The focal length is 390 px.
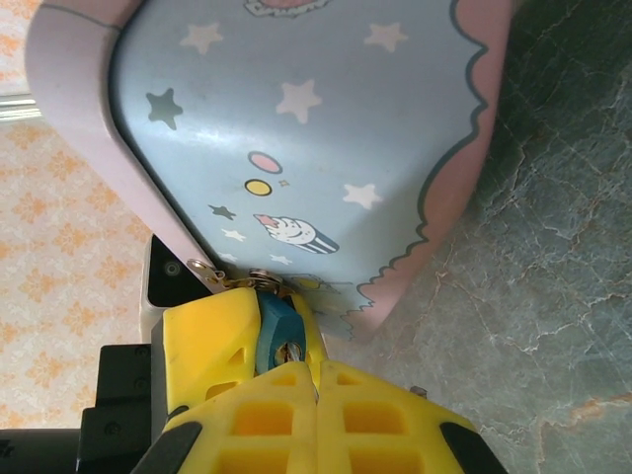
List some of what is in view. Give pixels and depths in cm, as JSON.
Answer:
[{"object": "padlock", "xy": [270, 331], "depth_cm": 11.2}, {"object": "key", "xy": [290, 353], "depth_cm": 11.5}]

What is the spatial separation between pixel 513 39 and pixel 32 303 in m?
0.79

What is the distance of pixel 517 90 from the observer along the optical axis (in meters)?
0.15

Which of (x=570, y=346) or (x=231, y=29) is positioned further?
(x=570, y=346)

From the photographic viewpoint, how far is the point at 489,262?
0.627 feet

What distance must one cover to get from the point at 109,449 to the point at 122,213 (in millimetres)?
649

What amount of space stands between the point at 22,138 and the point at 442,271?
31.85 inches

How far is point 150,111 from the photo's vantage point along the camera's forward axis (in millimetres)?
63

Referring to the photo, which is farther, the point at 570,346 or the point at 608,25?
the point at 570,346

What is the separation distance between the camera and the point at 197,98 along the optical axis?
0.199ft

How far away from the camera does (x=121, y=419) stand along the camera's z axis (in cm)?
15.1

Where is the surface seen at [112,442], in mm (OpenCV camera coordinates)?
(-79, 79, 145)

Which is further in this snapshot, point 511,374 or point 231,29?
point 511,374

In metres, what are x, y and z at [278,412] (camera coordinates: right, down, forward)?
(-0.008, 0.034, 0.073)

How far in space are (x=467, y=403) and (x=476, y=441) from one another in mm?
203

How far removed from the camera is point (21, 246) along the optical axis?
0.67m

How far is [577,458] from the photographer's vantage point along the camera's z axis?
0.519ft

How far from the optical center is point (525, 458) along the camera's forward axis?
7.50 inches
